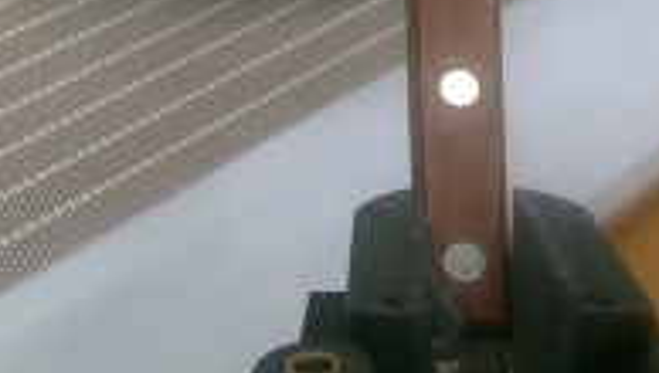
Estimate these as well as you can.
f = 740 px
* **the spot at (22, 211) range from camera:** 200 millimetres.
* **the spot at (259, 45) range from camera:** 231 millimetres.
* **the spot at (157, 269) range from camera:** 192 millimetres.
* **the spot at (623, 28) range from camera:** 238 millimetres.
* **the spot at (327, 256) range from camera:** 194 millimetres.
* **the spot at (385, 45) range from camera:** 232 millimetres.
